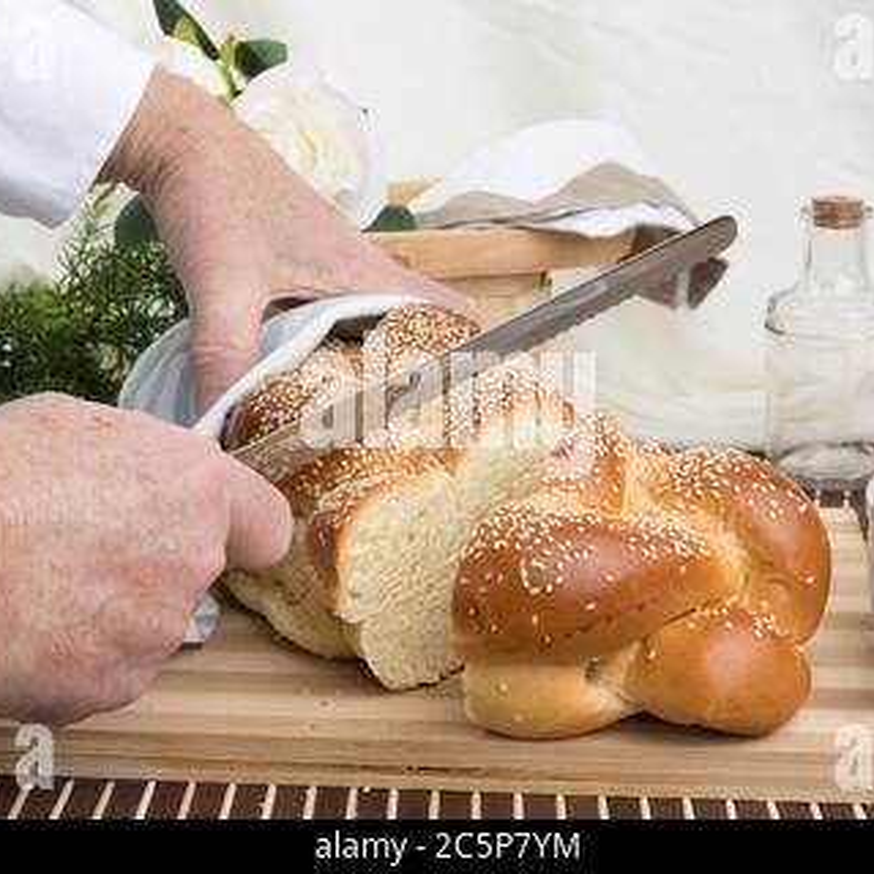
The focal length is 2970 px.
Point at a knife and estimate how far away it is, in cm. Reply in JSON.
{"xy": [479, 353], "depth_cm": 131.7}
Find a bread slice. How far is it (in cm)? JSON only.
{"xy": [416, 550], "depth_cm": 131.4}
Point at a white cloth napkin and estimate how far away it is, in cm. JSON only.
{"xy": [277, 356], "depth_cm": 136.6}
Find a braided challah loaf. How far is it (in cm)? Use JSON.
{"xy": [536, 553], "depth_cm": 122.4}
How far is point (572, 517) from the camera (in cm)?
124.5
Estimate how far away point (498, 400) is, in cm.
135.7
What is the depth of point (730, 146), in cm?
194.5
